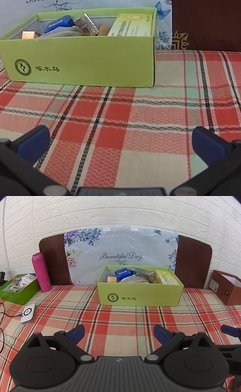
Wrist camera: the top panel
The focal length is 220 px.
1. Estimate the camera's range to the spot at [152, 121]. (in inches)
11.6
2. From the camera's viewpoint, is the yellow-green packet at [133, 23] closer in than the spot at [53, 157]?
No
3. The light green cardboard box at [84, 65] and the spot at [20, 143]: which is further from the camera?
light green cardboard box at [84, 65]
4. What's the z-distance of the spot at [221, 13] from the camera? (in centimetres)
40.0
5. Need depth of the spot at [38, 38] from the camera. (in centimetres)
32.7
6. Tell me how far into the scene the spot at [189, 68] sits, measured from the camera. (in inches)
15.1
